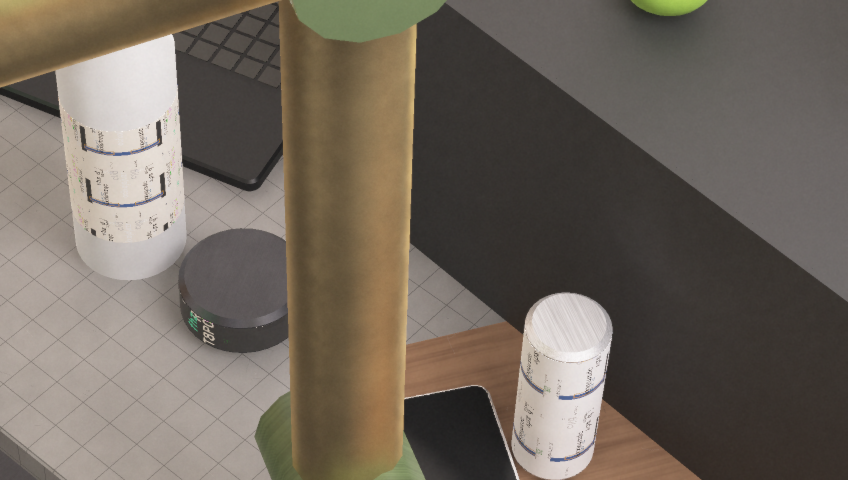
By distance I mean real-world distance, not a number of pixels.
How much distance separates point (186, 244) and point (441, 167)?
199 mm

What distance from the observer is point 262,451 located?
137.4cm

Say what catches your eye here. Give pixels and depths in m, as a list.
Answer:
- can (560, 385): 1.448 m

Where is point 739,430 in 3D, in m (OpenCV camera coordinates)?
(0.194, 0.117, 1.470)

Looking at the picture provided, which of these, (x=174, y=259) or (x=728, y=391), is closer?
(x=728, y=391)

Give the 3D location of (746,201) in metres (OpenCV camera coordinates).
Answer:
(0.183, -0.022, 1.361)

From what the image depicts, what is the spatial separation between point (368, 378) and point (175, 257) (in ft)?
1.365

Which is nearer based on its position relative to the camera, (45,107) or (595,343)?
(595,343)

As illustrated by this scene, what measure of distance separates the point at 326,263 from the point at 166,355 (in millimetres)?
437

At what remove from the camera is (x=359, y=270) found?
1.174 m

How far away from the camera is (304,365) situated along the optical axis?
4.094 ft

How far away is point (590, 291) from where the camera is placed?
59.50 inches

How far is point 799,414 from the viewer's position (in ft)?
4.633

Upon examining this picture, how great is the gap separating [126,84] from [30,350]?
212 mm

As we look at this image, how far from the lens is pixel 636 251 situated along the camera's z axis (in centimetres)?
144.7

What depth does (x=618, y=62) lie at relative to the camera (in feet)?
4.683

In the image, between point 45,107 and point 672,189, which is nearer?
point 672,189

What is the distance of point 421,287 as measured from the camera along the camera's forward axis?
1629 millimetres
